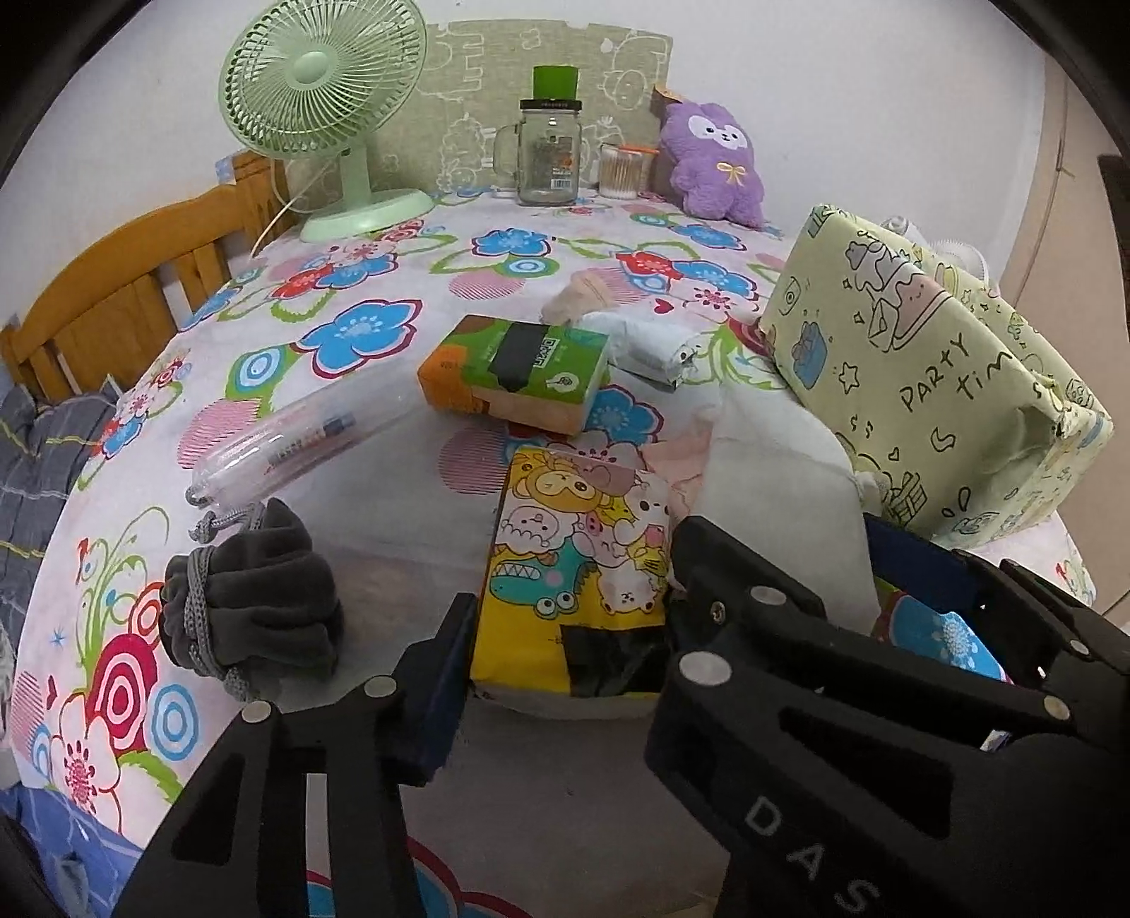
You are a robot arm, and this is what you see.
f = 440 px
Pushing the yellow cartoon-print tissue pack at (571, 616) to the purple plush bunny moves it, in depth from the camera, farther
In this photo, the way the box at (531, 374) must go, left or right, to reach the purple plush bunny is right.
depth from camera, the yellow cartoon-print tissue pack vs the box at (531, 374): closer
In image terms, the vertical direction the box at (531, 374) must move to reach the yellow cartoon-print tissue pack is down.
The answer for where the purple plush bunny is vertically in the image relative to the box at (531, 374) is up.
